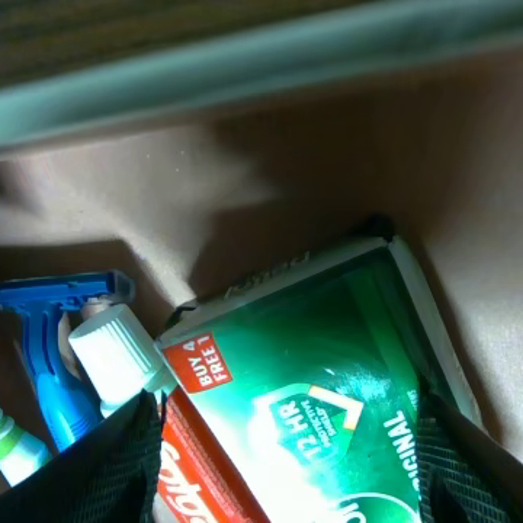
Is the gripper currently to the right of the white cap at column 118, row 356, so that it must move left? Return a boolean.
true

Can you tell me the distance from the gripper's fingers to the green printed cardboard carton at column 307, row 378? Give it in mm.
about 12mm

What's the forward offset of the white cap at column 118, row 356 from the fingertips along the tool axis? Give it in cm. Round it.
about 2cm

